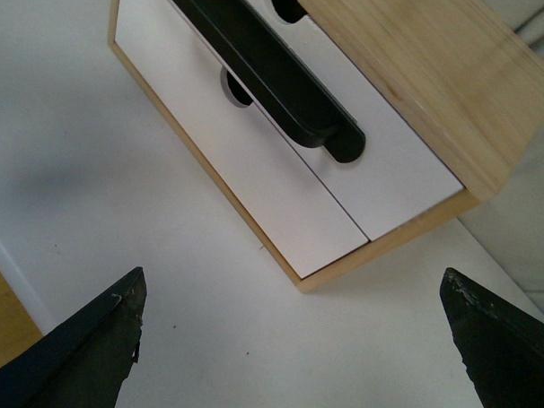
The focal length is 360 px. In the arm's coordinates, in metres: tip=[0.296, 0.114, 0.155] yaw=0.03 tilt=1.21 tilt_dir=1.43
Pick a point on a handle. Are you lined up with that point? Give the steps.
Handle: pixel (311, 117)
Spot straight below the gripper: (142, 390)
Offset right in the image ≈ 0.044 m
Offset up in the image ≈ 0.128 m
Image right, in the arm's axes = (cos(yaw), sin(yaw)) = (cos(0.03), sin(0.03)) = (1.000, 0.030)
Image up, in the arm's axes = (-sin(yaw), cos(yaw)) = (-0.030, 1.000)
Move = offset right × image right + offset up × image up = 0.044 × (1.000, 0.030) + 0.128 × (-0.030, 1.000) = (0.040, 0.129) m
Target = tip + move = (0.296, 0.114) + (0.040, 0.129) = (0.336, 0.243) m
Distance to move = √(0.040² + 0.129²) = 0.135 m
Lined up (within 0.02 m)? 0.135 ≥ 0.02, so no
